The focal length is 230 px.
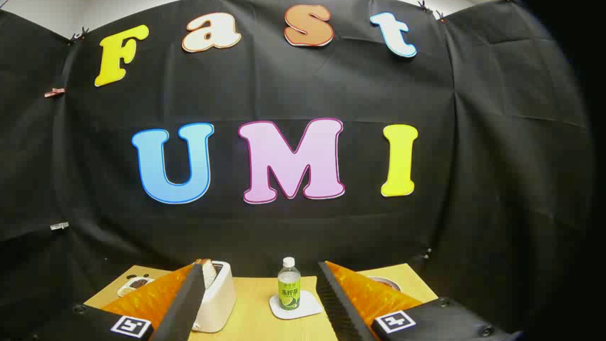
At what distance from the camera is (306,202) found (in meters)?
0.798

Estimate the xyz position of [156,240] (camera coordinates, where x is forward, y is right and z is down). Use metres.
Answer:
(0.745, -0.562, 0.320)

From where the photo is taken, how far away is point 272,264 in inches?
31.85

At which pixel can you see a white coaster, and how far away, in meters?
(304,309), 0.555 meters

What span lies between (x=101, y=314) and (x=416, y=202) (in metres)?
0.977

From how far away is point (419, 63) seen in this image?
806mm

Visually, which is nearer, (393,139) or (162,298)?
(162,298)

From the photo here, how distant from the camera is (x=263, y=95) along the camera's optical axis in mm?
738

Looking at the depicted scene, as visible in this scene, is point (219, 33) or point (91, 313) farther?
point (219, 33)

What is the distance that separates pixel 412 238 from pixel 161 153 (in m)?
1.061

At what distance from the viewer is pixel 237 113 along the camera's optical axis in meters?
0.734

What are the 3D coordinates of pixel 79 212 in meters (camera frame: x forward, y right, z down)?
(0.667, -0.981, 0.214)

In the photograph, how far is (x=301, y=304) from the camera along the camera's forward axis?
0.576m

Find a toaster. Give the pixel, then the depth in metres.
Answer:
(215, 299), 0.440 metres

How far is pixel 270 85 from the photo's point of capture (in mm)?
738

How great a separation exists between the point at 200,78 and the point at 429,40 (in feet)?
3.377

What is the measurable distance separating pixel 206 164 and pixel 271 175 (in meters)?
0.225

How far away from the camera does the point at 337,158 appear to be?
79.4cm

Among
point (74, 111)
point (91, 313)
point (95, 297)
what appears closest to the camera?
point (91, 313)
